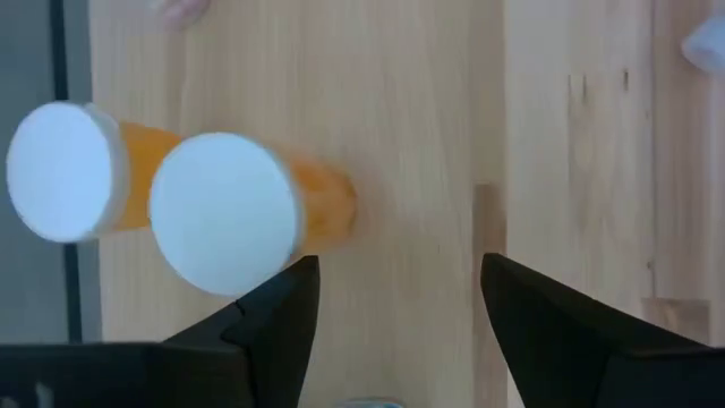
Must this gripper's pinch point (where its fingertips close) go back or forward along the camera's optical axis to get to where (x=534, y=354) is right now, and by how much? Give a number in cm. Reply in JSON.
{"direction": "back", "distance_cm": 3.1}

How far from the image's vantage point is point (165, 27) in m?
0.182

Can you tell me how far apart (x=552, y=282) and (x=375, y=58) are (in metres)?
0.114

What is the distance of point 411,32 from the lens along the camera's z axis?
0.151m

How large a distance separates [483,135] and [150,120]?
22.4cm

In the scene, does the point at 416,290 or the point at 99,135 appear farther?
the point at 416,290

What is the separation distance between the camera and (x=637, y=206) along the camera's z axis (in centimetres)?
25.8

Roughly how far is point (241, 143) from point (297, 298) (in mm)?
43

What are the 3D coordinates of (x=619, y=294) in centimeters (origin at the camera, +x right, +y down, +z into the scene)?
(18.3, 6.2, 26.3)

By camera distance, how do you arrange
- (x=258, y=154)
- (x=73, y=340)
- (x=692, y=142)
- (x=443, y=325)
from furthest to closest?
1. (x=73, y=340)
2. (x=692, y=142)
3. (x=443, y=325)
4. (x=258, y=154)

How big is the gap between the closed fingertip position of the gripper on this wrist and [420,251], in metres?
0.044

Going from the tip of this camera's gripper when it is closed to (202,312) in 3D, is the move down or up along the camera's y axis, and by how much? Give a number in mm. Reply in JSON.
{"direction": "down", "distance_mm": 33}

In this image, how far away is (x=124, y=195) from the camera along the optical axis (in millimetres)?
114

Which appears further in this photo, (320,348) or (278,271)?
(320,348)

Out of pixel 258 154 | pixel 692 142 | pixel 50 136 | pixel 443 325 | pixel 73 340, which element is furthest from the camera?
pixel 73 340

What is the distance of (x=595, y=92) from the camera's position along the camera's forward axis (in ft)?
0.860

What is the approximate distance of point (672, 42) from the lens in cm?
24.8

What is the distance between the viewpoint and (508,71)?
27.7 centimetres

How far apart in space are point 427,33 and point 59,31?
1780 mm

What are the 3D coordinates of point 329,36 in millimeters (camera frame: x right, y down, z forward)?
(-16, -75, 160)

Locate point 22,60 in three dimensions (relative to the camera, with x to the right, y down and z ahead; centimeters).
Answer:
(-133.2, -57.1, 141.1)

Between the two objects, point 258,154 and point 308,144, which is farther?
point 308,144

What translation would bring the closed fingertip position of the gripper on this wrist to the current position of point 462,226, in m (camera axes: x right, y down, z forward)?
(0.029, -0.012, 0.038)

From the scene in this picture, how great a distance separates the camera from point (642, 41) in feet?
0.830

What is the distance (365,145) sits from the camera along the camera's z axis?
0.515ft

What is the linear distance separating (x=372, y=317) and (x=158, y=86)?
0.156 meters

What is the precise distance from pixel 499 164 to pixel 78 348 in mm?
282
